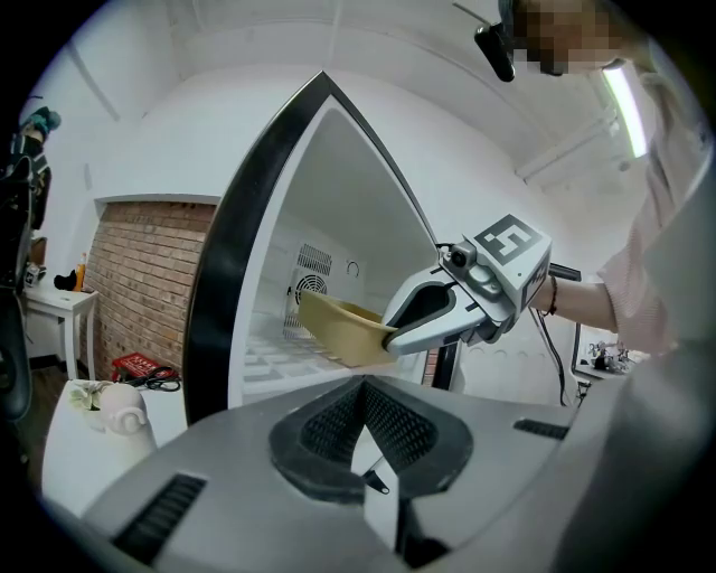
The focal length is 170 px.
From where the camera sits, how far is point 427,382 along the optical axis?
0.333 meters

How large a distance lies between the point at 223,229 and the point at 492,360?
475 millimetres

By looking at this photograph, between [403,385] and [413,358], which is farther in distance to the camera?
[413,358]

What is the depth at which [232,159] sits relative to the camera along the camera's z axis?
62.1 centimetres

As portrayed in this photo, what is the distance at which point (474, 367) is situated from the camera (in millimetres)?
310

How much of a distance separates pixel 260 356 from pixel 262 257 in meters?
0.119

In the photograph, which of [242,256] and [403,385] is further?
[403,385]

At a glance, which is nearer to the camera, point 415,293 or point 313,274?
point 415,293

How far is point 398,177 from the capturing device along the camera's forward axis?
0.196 meters

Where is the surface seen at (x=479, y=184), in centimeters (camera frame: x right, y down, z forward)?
(78.7, -67.4, 86.1)

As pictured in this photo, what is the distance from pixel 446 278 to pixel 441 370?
0.249 meters

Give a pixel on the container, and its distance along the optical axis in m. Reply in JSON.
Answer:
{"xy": [335, 328], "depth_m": 0.157}

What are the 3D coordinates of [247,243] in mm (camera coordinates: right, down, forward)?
(-55, -22, 73)

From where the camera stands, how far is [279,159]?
0.259 ft

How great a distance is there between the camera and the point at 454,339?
0.154 metres

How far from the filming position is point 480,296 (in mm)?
149

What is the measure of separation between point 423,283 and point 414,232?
0.152m

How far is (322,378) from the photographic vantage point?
0.136 metres
